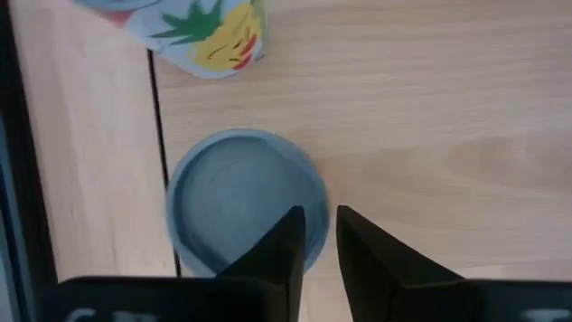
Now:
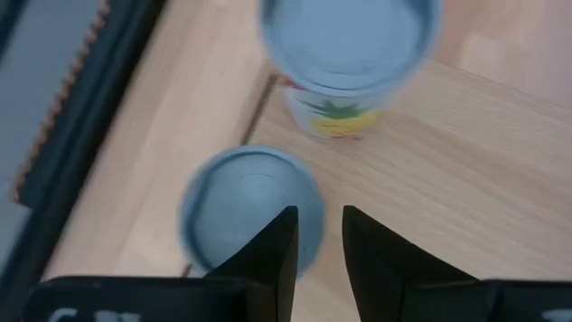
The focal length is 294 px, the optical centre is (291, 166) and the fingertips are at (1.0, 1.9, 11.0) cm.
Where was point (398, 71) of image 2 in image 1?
out of view
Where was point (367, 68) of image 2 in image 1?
out of view
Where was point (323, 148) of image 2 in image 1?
[242, 85]
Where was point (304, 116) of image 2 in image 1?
[179, 55]
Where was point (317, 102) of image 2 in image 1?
[162, 25]
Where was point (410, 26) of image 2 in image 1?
out of view
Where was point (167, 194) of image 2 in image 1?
[132, 213]
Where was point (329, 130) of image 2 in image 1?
[222, 60]
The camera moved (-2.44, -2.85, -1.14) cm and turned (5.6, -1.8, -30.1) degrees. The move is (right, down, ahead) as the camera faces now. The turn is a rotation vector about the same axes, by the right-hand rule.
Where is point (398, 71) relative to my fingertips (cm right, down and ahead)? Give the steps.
Match in image 1: out of view, so can't triangulate
Depth ≈ 10.4 cm
Right of the camera = (x − centre x) × depth ÷ focal length = (398 − 291) × 10.4 ÷ 294 = 3.8 cm
Down from the camera = (y − centre y) × depth ÷ focal length = (71 − 166) × 10.4 ÷ 294 = -3.4 cm
From the fingertips = (right, down, depth) − fingertips = (3.8, -3.4, 10.4) − (1.0, 1.9, 11.0) = (2.8, -5.3, -0.6) cm
Between the fingers? no
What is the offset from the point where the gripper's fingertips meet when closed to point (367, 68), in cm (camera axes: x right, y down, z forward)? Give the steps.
Match in image 1: out of view, so can't triangulate
Depth ≈ 10.7 cm
Right of the camera = (x − centre x) × depth ÷ focal length = (367 − 291) × 10.7 ÷ 294 = 2.8 cm
Down from the camera = (y − centre y) × depth ÷ focal length = (68 − 166) × 10.7 ÷ 294 = -3.6 cm
From the fingertips = (right, down, depth) − fingertips = (2.8, -3.6, 10.7) − (1.0, 1.9, 11.0) = (1.8, -5.5, -0.3) cm
Between the fingers? no
